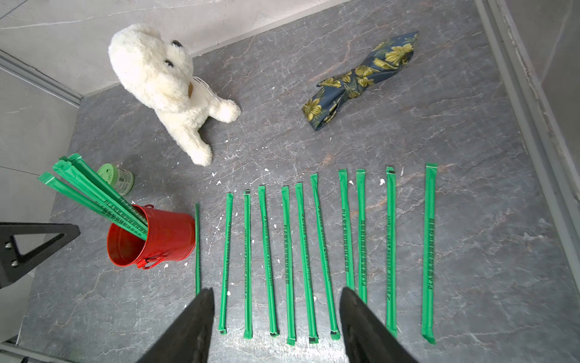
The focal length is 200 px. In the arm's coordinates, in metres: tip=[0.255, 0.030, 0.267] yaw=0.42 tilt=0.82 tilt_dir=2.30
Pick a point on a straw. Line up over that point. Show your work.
Straw: pixel (291, 341)
Spot straight below the gripper: (329, 265)
Gap right in the picture ~ -0.065 m
Gap up in the picture ~ -0.106 m
Picture right, in the arm's axes = (cos(yaw), sin(yaw)) = (cos(0.42), sin(0.42)) = (0.913, 0.408)
Picture up, in the arm's axes = (-sin(yaw), cos(yaw)) = (-0.408, 0.913)
Move = gap right * picture right + gap up * picture up = -0.065 * (0.913, 0.408) + (-0.106) * (-0.408, 0.913) = (-0.016, -0.123) m
Goal = tip + move = (0.255, 0.030) + (-0.016, -0.123) = (0.239, -0.093) m
Length of the move = sqrt((-0.016)**2 + (-0.123)**2) = 0.124 m
Lined up to begin with (within 0.02 m)? 0.124 >= 0.02, so no
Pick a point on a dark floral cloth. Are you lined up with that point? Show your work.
Dark floral cloth: pixel (391, 54)
Spot straight below the gripper: (329, 265)
Gap right in the picture ~ 0.125 m
Gap up in the picture ~ 0.306 m
Picture right, in the arm's axes = (cos(yaw), sin(yaw)) = (cos(0.42), sin(0.42)) = (0.913, 0.408)
Picture up, in the arm's axes = (-sin(yaw), cos(yaw)) = (-0.408, 0.913)
Move = gap right * picture right + gap up * picture up = 0.125 * (0.913, 0.408) + 0.306 * (-0.408, 0.913) = (-0.011, 0.330) m
Goal = tip + move = (0.255, 0.030) + (-0.011, 0.330) = (0.244, 0.360) m
Length of the move = sqrt((-0.011)**2 + 0.330**2) = 0.330 m
Lined up (within 0.02 m)? 0.330 >= 0.02, so no
